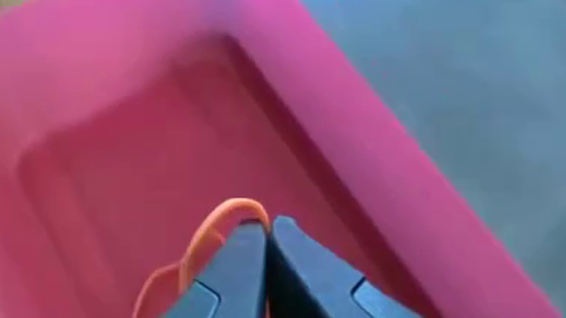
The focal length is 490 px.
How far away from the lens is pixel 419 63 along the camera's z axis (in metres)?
1.31

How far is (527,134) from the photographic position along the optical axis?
1.28m

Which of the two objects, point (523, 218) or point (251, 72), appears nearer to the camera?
point (251, 72)

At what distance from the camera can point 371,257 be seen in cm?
20.0

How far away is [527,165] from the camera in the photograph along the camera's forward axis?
1.24 m

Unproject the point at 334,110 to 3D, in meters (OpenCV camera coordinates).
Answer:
(0.018, -0.018, 0.182)

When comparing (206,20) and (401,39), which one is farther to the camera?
(401,39)

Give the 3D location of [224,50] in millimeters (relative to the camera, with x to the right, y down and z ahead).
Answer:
(-27, -50, 222)

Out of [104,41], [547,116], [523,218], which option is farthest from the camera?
[547,116]

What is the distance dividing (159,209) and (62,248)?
0.136 feet

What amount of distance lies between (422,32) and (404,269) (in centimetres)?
126.4

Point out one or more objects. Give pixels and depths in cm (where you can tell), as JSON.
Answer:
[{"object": "pink basket", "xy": [95, 113], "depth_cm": 20.7}, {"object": "orange rubber band", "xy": [218, 225]}]

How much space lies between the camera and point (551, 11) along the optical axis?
144.8cm

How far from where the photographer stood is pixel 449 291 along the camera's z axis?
6.88 inches

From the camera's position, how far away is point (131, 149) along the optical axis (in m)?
0.20

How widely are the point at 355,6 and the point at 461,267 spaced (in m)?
1.28

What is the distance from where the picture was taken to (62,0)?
0.514 feet

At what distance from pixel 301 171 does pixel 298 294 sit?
0.14 metres
